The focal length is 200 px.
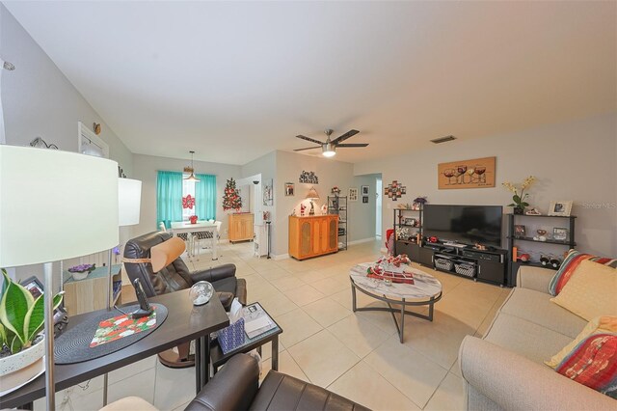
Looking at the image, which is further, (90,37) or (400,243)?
(400,243)

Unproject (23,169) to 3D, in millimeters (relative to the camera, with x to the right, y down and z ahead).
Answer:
(-723, -92, 508)

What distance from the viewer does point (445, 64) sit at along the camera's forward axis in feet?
5.30

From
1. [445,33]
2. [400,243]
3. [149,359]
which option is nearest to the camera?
[445,33]

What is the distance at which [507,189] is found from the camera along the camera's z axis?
129 inches

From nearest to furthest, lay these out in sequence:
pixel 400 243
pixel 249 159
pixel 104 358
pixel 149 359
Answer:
pixel 104 358 < pixel 149 359 < pixel 400 243 < pixel 249 159

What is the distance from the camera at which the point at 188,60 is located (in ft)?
5.22

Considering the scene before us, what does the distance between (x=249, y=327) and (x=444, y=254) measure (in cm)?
369

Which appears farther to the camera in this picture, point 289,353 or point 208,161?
point 208,161

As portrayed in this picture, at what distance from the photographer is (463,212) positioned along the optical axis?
351 cm

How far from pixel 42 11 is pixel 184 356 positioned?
244cm

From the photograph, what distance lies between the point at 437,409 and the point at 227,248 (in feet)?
16.8

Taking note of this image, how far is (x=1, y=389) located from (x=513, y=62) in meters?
3.29

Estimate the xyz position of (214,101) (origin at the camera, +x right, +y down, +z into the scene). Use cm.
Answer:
(-105, -116, 225)

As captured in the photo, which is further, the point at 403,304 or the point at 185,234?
the point at 185,234

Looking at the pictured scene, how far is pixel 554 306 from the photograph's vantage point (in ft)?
5.31

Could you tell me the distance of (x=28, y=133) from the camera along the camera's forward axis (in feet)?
4.37

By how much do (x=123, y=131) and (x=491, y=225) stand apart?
6.14 m

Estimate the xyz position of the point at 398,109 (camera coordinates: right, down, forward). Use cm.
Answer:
(108, -115, 241)

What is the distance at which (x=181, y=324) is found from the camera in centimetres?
106

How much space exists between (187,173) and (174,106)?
3410 millimetres

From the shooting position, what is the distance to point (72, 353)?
85 centimetres

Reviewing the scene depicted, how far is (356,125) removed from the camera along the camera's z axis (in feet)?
9.57
